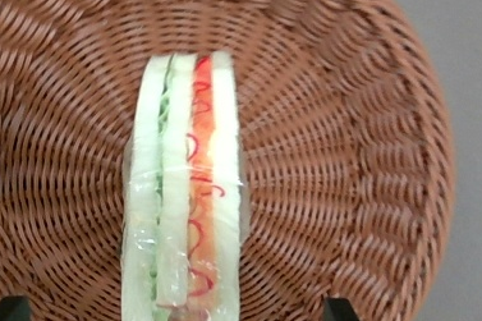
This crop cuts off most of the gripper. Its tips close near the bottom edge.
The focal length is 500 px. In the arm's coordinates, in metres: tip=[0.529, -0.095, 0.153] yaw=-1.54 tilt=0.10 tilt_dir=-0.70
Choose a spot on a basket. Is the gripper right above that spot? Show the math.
Basket: at (9, 154)
Where the gripper would land: (180, 266)
Error right in the image ≈ -0.102 m
Error up in the image ≈ 0.037 m
Image right, in the arm's axes = (cos(yaw), sin(yaw)) = (cos(-1.54), sin(-1.54)) = (0.031, -1.000)
Image up, in the arm's axes = (-sin(yaw), cos(yaw)) = (1.000, 0.031)
Move = error right × image right + error up × image up = -0.102 × (0.031, -1.000) + 0.037 × (1.000, 0.031) = (0.034, 0.103) m
Target = tip + move = (0.529, -0.095) + (0.034, 0.103) = (0.563, 0.008) m
Length of the move = √(0.034² + 0.103²) = 0.108 m
Lined up (within 0.02 m)? 0.108 ≥ 0.02, so no
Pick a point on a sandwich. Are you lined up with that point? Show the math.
Sandwich: at (186, 205)
Where the gripper would land: (180, 266)
Error right in the image ≈ 0.003 m
Error up in the image ≈ 0.021 m
Image right, in the arm's axes = (cos(yaw), sin(yaw)) = (cos(-1.54), sin(-1.54)) = (0.031, -1.000)
Image up, in the arm's axes = (-sin(yaw), cos(yaw)) = (1.000, 0.031)
Move = error right × image right + error up × image up = 0.003 × (0.031, -1.000) + 0.021 × (1.000, 0.031) = (0.021, -0.002) m
Target = tip + move = (0.529, -0.095) + (0.021, -0.002) = (0.550, -0.097) m
Length of the move = √(0.021² + (-0.002)²) = 0.021 m
Lined up (within 0.02 m)? 0.021 ≥ 0.02, so no
